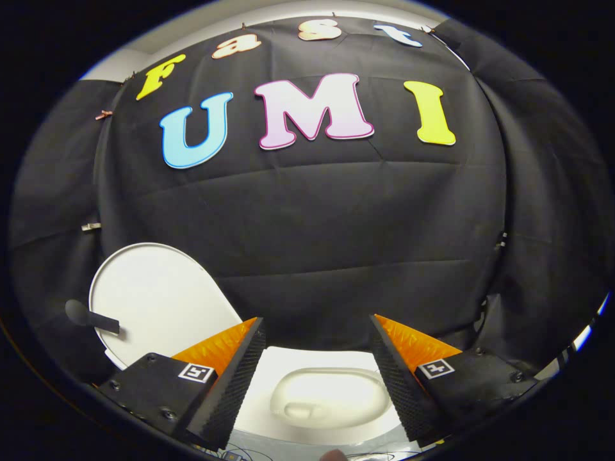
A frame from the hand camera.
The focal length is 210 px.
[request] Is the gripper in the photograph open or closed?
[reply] The gripper is open.
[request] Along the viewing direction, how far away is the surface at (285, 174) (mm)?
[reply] It's about 630 mm away.
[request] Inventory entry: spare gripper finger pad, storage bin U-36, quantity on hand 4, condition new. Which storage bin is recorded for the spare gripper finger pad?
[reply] Bin U-36
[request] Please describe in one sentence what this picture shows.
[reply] A fisheye view from a gripper shows its two jaws in front of a pale tray-like object and a round white item, with a black cloth backdrop bearing colourful letters behind them.
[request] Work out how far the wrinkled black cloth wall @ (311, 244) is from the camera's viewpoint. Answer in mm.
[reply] Maybe 674 mm.
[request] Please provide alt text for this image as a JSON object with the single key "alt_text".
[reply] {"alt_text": "Wide-angle view past two gripper fingers towards a black fabric backdrop decorated with colourful letters."}
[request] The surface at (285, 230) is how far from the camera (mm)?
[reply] That's 669 mm.
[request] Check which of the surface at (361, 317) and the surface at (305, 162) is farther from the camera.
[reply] The surface at (361, 317) is further away.
